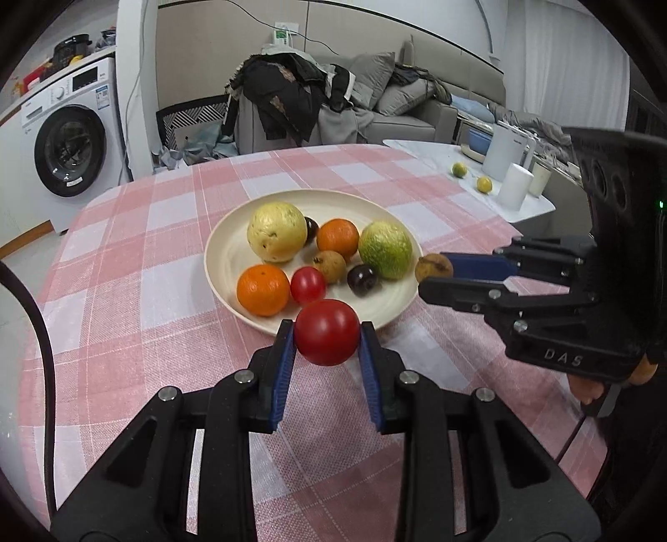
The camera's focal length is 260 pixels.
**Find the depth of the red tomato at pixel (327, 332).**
Around 0.108 m.

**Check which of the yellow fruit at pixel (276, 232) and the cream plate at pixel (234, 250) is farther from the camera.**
The cream plate.

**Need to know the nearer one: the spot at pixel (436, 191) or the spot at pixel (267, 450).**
The spot at pixel (267, 450).

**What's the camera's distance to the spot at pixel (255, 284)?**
Around 0.175 m.

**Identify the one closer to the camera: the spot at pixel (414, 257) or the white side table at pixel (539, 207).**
The spot at pixel (414, 257).

